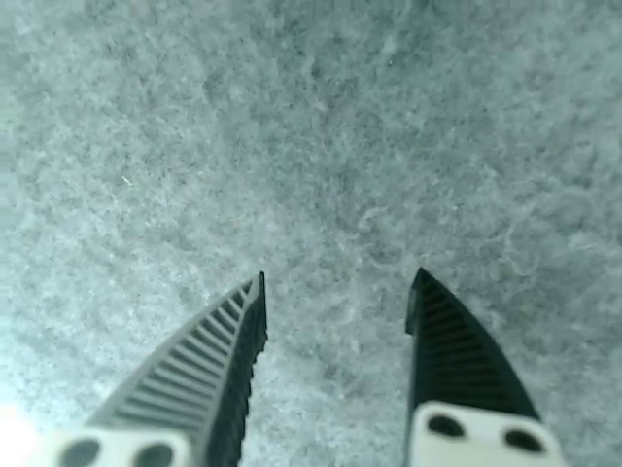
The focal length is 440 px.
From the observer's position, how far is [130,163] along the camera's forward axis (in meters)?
0.148

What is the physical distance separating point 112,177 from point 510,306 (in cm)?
14.9

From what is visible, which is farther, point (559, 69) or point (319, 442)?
point (319, 442)

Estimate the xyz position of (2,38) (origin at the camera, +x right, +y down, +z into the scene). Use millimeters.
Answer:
(-96, -62, 136)

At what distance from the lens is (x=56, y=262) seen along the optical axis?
15.9 centimetres

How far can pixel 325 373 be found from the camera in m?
0.172

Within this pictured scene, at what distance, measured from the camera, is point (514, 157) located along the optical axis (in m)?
0.146

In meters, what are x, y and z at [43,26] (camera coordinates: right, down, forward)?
(-0.082, -0.064, 0.135)

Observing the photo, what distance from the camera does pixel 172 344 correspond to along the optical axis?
9.9 centimetres

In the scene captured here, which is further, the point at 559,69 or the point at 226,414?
the point at 559,69

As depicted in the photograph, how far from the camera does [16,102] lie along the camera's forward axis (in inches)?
5.59

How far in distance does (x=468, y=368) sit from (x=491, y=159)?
82mm

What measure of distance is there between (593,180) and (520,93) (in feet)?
0.132

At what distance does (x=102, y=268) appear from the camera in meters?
0.159

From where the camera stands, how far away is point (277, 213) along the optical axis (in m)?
0.152

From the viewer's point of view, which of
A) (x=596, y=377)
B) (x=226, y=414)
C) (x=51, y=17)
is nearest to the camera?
(x=226, y=414)

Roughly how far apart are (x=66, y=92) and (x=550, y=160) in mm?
159

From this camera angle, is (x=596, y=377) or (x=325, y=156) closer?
(x=325, y=156)

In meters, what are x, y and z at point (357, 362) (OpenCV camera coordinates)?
(0.019, 0.049, 0.170)

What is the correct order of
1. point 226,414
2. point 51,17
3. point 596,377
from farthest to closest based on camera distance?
point 596,377
point 51,17
point 226,414

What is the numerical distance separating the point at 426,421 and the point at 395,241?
85 mm

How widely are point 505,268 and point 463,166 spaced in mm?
41

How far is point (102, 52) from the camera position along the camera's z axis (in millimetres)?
137
